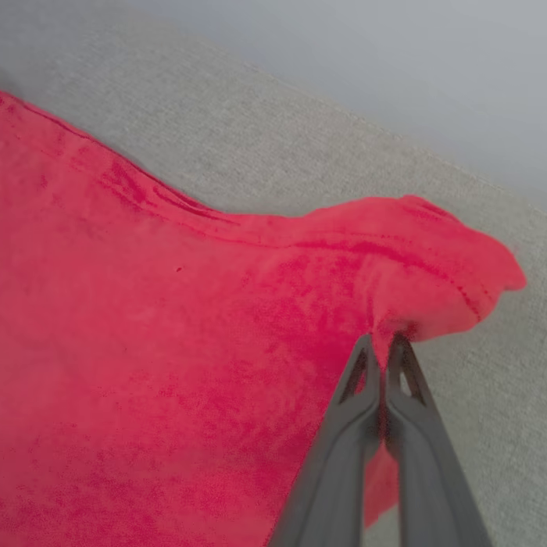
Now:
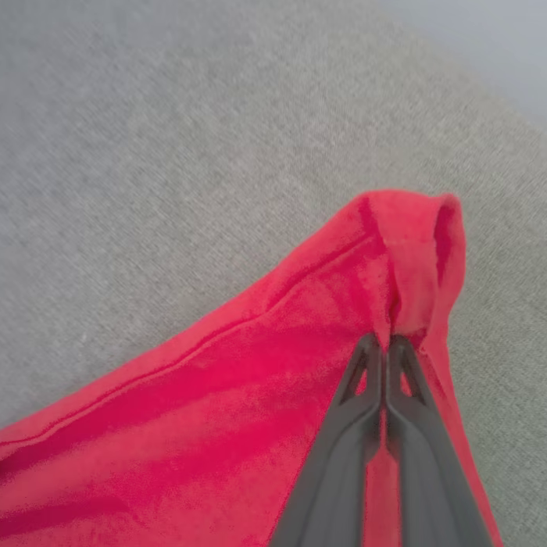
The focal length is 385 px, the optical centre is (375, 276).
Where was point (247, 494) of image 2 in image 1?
[71, 404]
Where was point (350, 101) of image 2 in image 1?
[156, 90]
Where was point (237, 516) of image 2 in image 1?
[64, 424]
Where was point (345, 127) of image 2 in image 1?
[152, 110]
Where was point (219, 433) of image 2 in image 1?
[46, 359]
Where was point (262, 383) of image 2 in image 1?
[81, 311]
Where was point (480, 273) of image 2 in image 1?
[275, 201]
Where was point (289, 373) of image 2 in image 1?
[103, 299]
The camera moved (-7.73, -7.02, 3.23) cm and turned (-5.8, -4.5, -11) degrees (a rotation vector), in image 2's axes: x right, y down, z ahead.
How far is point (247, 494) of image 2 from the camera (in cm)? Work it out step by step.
In image 1: (71, 404)
Lens distortion: too large to triangulate
Estimated depth ≈ 14.6 cm
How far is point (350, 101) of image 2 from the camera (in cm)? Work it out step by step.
In image 1: (156, 90)
Lens distortion: small
Without the rotation = (156, 90) rotated by (5.8, 4.5, 11) degrees = (226, 10)
Disparity in x = 226 − 350 = -124 px
Pixels from centre = 226 − 375 = -149 px
Depth = (focal length × move right − pixels from centre × move ahead) / disparity = (385 × (-7.73) − (-149) × 3.23) / (-124) = (-2976.05 − (-481.27)) / (-124) = -2494.78 / (-124) = 20.1 cm
